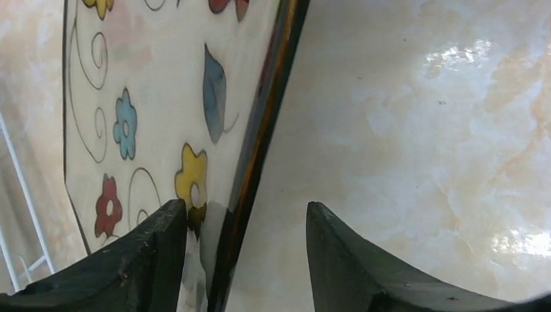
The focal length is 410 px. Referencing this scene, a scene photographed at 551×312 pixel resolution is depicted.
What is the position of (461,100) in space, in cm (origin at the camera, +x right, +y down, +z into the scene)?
(8.3, -2.5, 19.0)

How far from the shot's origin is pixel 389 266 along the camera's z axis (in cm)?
9.0

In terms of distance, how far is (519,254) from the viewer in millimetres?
179

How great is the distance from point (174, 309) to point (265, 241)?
0.353 feet

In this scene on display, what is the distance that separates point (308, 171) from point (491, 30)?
10.4 cm

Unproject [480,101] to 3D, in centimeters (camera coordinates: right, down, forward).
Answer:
(8.9, -2.4, 18.7)

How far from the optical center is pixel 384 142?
0.203 m

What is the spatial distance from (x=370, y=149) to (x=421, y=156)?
0.024m

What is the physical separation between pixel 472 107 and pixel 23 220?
325mm

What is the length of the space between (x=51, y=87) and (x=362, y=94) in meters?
0.239

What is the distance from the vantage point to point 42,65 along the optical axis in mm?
313

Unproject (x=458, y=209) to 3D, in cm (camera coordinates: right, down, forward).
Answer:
(8.1, 2.4, 18.9)

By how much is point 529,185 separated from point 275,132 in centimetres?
11.9

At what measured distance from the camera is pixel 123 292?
7.5 centimetres

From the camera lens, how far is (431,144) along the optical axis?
19.5cm

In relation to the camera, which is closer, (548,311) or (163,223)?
(548,311)

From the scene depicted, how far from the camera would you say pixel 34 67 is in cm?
31.6

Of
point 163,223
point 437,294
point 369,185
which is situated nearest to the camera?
point 437,294

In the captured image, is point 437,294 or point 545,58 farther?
point 545,58

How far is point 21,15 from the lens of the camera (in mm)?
326

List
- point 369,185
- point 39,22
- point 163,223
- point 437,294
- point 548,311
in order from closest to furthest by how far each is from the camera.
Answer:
point 548,311
point 437,294
point 163,223
point 369,185
point 39,22

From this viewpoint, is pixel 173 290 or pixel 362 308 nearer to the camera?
pixel 362 308

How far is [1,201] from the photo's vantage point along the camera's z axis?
32.8cm
